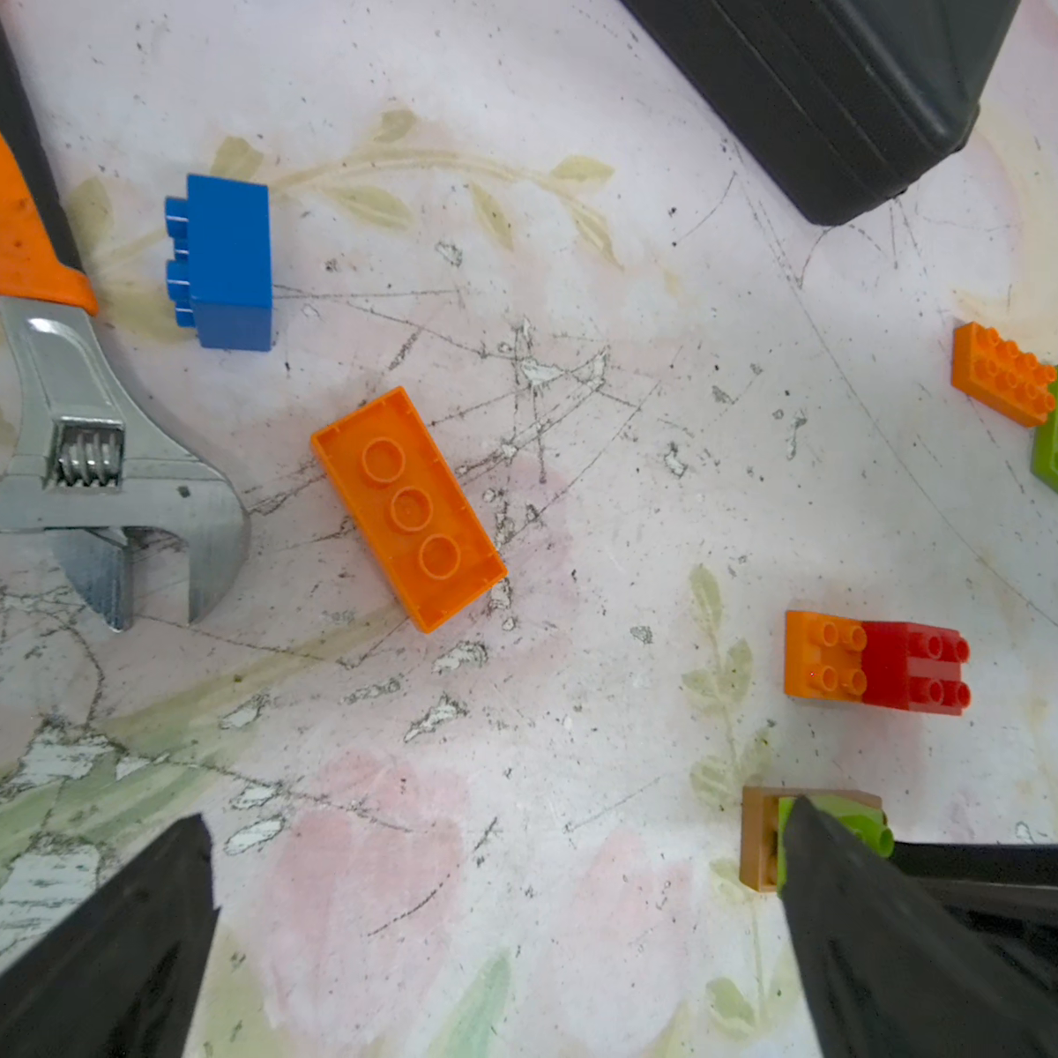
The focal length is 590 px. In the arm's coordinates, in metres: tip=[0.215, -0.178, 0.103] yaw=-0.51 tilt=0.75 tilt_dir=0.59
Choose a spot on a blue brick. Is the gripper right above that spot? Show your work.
Blue brick: pixel (217, 222)
Going straight down, the gripper lands at: (383, 748)
Gap right in the picture ~ -0.054 m
Gap up in the picture ~ 0.127 m
Picture right, in the arm's axes = (cos(yaw), sin(yaw)) = (cos(-0.51), sin(-0.51)) = (0.873, -0.488)
Picture up, in the arm's axes = (-sin(yaw), cos(yaw)) = (0.488, 0.873)
Move = gap right * picture right + gap up * picture up = -0.054 * (0.873, -0.488) + 0.127 * (0.488, 0.873) = (0.015, 0.137) m
Target = tip + move = (0.215, -0.178) + (0.015, 0.137) = (0.230, -0.041) m
Distance to move = sqrt(0.015**2 + 0.137**2) = 0.138 m
Lined up (within 0.02 m)? 0.138 >= 0.02, so no
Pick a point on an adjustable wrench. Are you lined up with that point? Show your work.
Adjustable wrench: pixel (99, 475)
Going straight down, the gripper lands at: (383, 748)
Gap right in the picture ~ -0.078 m
Gap up in the picture ~ 0.069 m
Picture right, in the arm's axes = (cos(yaw), sin(yaw)) = (cos(-0.51), sin(-0.51)) = (0.873, -0.488)
Picture up, in the arm's axes = (-sin(yaw), cos(yaw)) = (0.488, 0.873)
Move = gap right * picture right + gap up * picture up = -0.078 * (0.873, -0.488) + 0.069 * (0.488, 0.873) = (-0.034, 0.098) m
Target = tip + move = (0.215, -0.178) + (-0.034, 0.098) = (0.181, -0.080) m
Distance to move = sqrt((-0.034)**2 + 0.098**2) = 0.104 m
Lined up (within 0.02 m)? 0.104 >= 0.02, so no
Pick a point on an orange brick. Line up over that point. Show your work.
Orange brick: pixel (376, 450)
Going straight down, the gripper lands at: (383, 748)
Gap right in the picture ~ -0.008 m
Gap up in the picture ~ 0.082 m
Picture right, in the arm's axes = (cos(yaw), sin(yaw)) = (cos(-0.51), sin(-0.51)) = (0.873, -0.488)
Picture up, in the arm's axes = (-sin(yaw), cos(yaw)) = (0.488, 0.873)
Move = gap right * picture right + gap up * picture up = -0.008 * (0.873, -0.488) + 0.082 * (0.488, 0.873) = (0.033, 0.075) m
Target = tip + move = (0.215, -0.178) + (0.033, 0.075) = (0.248, -0.103) m
Distance to move = sqrt(0.033**2 + 0.075**2) = 0.082 m
Lined up already (within 0.02 m)? 0.082 >= 0.02, so no
